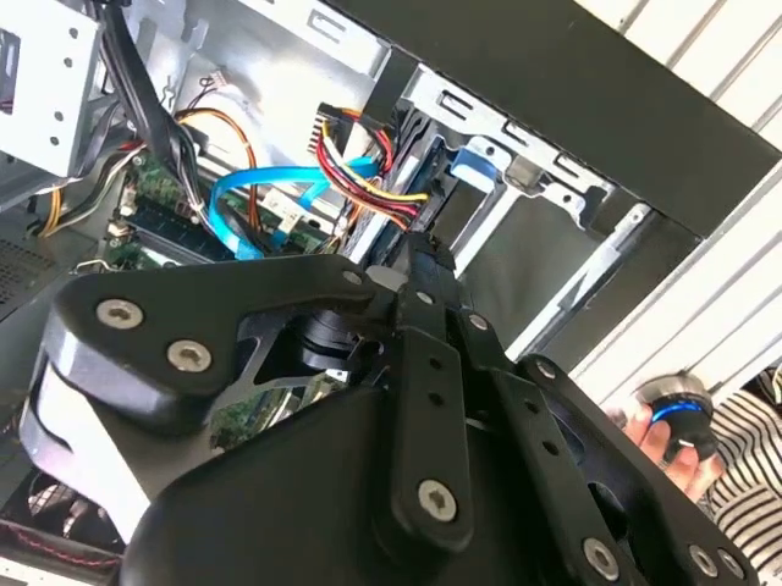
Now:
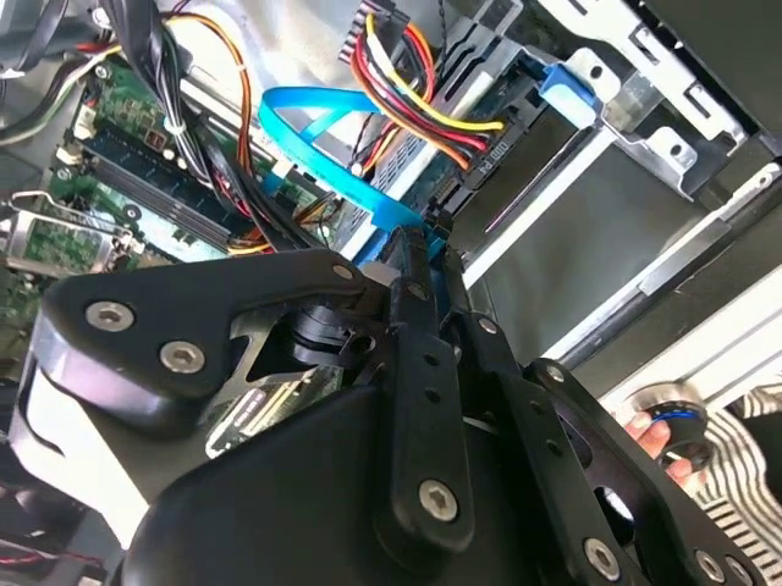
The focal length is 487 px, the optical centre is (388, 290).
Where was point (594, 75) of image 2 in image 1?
[489, 153]
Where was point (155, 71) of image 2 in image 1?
[177, 166]
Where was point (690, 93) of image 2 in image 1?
[559, 162]
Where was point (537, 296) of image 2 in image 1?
[507, 312]
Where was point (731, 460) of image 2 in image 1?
[764, 447]
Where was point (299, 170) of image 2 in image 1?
[305, 219]
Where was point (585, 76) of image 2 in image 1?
[483, 154]
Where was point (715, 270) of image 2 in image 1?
[612, 288]
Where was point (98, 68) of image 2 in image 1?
[135, 159]
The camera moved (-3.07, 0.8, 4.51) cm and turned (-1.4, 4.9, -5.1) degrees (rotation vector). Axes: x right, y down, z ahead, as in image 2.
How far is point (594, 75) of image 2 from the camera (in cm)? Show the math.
Match in image 1: (489, 153)
Lens distortion: small
Without the rotation = (489, 153) rotated by (1.4, -4.9, 5.1) degrees = (459, 150)
Parallax in x = 459 - 594 = -135 px
Pixels from centre = 459 - 388 = 71 px
Depth = (focal length × move right - pixels from centre × move ahead) / parallax = (487 × (-3.07) - 71 × 4.51) / (-135) = (-1495.09 - 320.21) / (-135) = -1815.3 / (-135) = 13.4 cm
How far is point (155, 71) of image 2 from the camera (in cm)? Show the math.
Match in image 1: (177, 166)
Lens distortion: small
Without the rotation = (177, 166) rotated by (1.4, -4.9, 5.1) degrees = (137, 127)
Parallax in y = 127 - 71 = 56 px
Pixels from centre = 127 - 290 = -163 px
Depth = (focal length × move down - pixels from centre × move ahead) / parallax = (487 × 0.8 - (-163) × 4.51) / 56 = (389.6 - (-735.13)) / 56 = 1124.73 / 56 = 20.1 cm
